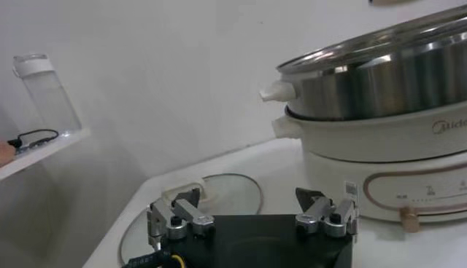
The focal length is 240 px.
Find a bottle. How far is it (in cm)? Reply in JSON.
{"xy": [34, 70], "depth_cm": 55.3}
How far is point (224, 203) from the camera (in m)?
0.469
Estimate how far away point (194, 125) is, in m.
0.709
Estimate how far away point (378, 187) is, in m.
0.279
